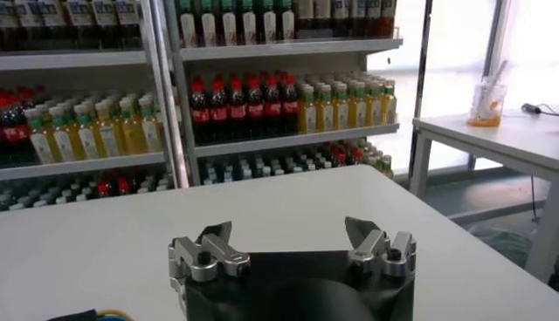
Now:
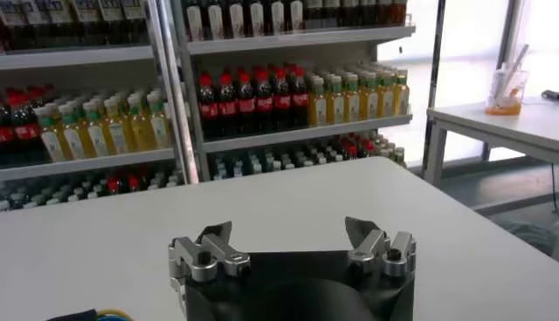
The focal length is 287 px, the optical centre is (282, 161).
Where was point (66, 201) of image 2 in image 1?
[54, 203]
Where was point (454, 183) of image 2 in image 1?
[440, 191]
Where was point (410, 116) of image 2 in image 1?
[397, 125]
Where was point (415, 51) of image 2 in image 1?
[402, 63]
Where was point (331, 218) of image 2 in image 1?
[314, 223]
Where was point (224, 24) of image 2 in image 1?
[216, 32]
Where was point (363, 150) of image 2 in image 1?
[352, 157]
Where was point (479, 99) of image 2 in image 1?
[463, 110]
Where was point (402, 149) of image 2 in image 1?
[389, 157]
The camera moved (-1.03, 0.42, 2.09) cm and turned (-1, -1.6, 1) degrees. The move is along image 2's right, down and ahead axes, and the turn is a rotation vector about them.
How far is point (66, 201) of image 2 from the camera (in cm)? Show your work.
Match in image 1: (54, 203)
Lens distortion: small
With the camera's turn undone = (54, 203) rotated by (1, 1.6, -1) degrees = (68, 201)
Disparity in x = 68 - 66 = 2 px, too small to triangulate
Depth ≈ 112.7 cm
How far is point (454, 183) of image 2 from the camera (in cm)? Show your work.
Match in image 1: (440, 191)
Lens distortion: small
With the camera's turn undone = (440, 191) rotated by (1, 1.6, -1) degrees = (451, 184)
Disparity in x = 451 - 454 = -3 px, too small to triangulate
Depth ≈ 211.8 cm
